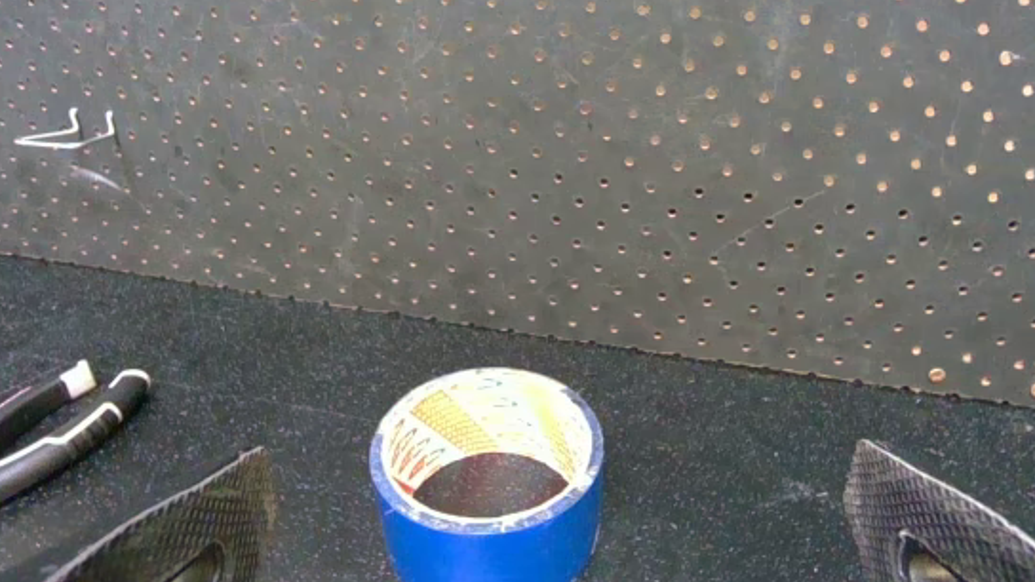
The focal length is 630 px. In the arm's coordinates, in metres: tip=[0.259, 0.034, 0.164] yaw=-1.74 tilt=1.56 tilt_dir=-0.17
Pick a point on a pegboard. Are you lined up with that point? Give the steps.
Pegboard: at (720, 162)
Going straight down, the gripper lands: below the picture
Error right in the picture ≈ 0.078 m
Error up in the picture ≈ 0.238 m
Picture right, in the arm's axes = (cos(yaw), sin(yaw)) = (cos(-1.74), sin(-1.74)) = (-0.168, -0.986)
Picture up, in the arm's axes = (-sin(yaw), cos(yaw)) = (0.986, -0.168)
Move = error right × picture right + error up × picture up = 0.078 × (-0.168, -0.986) + 0.238 × (0.986, -0.168) = (0.222, -0.117) m
New position = tip + move = (0.259, 0.034) + (0.222, -0.117) = (0.481, -0.083) m
Distance to move = √(0.222² + (-0.117)²) = 0.251 m
Lined up (within 0.02 m)? 0.251 ≥ 0.02, so no
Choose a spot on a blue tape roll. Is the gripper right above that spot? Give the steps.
Blue tape roll: at (489, 484)
Going straight down, the gripper lands: below the picture
Error right in the picture ≈ -0.033 m
Error up in the picture ≈ 0.131 m
Picture right, in the arm's axes = (cos(yaw), sin(yaw)) = (cos(-1.74), sin(-1.74)) = (-0.168, -0.986)
Picture up, in the arm's axes = (-sin(yaw), cos(yaw)) = (0.986, -0.168)
Move = error right × picture right + error up × picture up = -0.033 × (-0.168, -0.986) + 0.131 × (0.986, -0.168) = (0.135, 0.011) m
New position = tip + move = (0.259, 0.034) + (0.135, 0.011) = (0.394, 0.045) m
Distance to move = √(0.135² + 0.011²) = 0.135 m
Lined up (within 0.02 m)? 0.135 ≥ 0.02, so no
